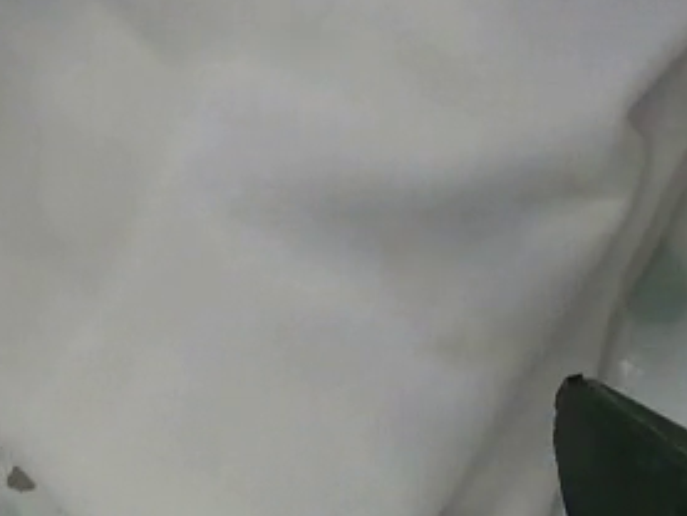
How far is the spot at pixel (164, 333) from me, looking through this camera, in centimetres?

23.7 centimetres.

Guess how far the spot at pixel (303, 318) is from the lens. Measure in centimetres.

21.0 centimetres.

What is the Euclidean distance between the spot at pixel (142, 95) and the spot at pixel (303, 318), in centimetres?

7.0 centimetres.

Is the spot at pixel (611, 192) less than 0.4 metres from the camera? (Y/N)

Y.

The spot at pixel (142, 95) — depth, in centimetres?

23.5 centimetres.

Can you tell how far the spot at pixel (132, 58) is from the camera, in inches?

9.3 inches.

